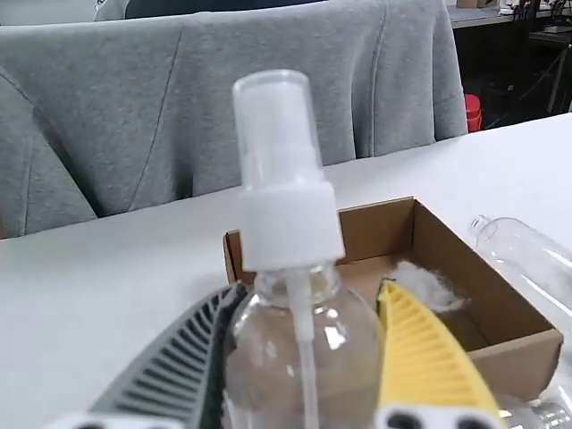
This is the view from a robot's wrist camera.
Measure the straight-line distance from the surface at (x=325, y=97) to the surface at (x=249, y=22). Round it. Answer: 12 centimeters
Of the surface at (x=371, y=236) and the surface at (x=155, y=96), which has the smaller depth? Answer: The surface at (x=371, y=236)
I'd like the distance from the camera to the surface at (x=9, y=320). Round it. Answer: 34 centimeters
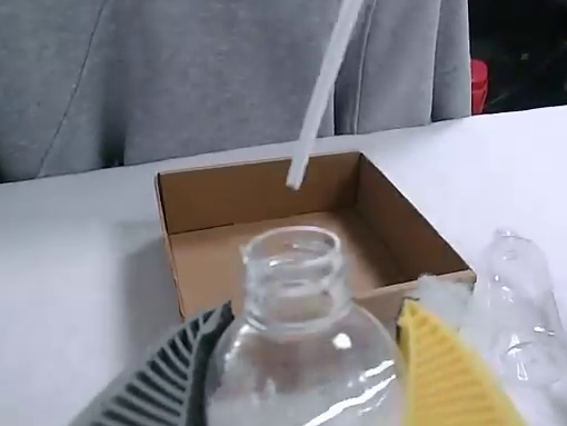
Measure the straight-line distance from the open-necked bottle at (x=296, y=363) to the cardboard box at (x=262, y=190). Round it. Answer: 29 centimeters
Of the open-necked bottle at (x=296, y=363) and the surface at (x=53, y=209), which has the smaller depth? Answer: The open-necked bottle at (x=296, y=363)
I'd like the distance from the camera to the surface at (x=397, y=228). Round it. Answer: 36 centimeters
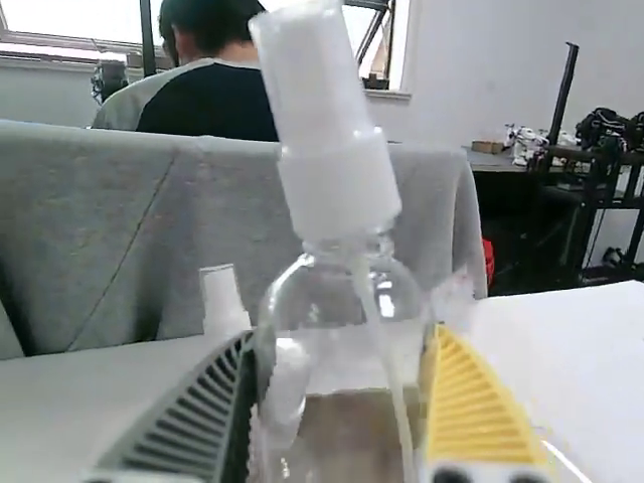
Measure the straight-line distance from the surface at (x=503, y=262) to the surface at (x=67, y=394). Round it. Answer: 202 centimeters
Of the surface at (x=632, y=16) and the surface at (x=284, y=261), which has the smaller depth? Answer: The surface at (x=284, y=261)
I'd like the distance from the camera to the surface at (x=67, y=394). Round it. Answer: 37 centimeters
